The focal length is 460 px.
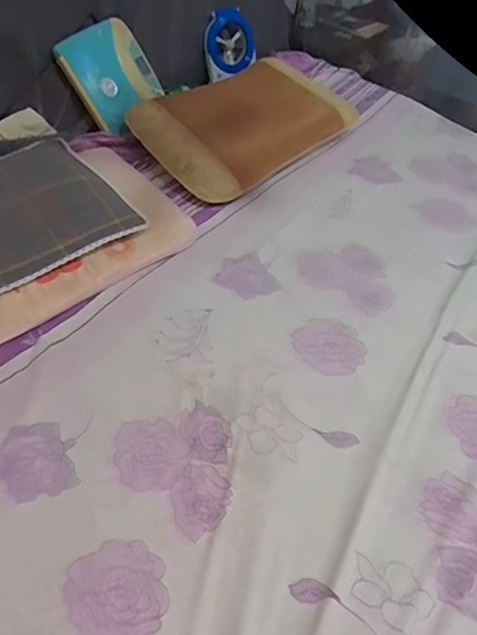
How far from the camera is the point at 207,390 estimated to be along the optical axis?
876 mm

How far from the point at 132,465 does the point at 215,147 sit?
0.827m

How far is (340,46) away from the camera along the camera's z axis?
73.52 inches

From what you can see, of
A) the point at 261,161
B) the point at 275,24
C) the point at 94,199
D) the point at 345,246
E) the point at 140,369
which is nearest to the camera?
the point at 140,369

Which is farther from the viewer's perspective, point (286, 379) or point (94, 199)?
point (94, 199)

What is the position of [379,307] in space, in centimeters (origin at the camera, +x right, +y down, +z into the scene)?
(30.8, -2.2, 101.0)

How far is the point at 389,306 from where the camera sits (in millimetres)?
1010

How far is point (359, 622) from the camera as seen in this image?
62.0 centimetres

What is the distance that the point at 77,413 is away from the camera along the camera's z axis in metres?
0.826

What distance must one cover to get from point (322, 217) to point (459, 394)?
0.549 metres

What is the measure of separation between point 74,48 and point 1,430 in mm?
1016

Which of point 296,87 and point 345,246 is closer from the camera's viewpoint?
point 345,246

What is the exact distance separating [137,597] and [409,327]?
0.704 m

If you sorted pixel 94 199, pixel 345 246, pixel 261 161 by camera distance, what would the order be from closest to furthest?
1. pixel 94 199
2. pixel 345 246
3. pixel 261 161

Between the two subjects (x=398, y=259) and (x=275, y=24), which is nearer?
(x=398, y=259)

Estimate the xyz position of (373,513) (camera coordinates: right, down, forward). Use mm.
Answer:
(215, 313, 736)

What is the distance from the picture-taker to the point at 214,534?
71.4 cm

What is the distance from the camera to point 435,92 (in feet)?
6.874

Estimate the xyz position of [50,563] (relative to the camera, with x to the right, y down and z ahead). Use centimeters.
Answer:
(-27.4, 35.8, 67.0)

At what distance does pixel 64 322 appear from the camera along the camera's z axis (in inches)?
37.17

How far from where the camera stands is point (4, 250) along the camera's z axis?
3.136 ft

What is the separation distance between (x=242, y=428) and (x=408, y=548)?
0.320 metres

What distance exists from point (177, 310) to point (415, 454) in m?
0.538
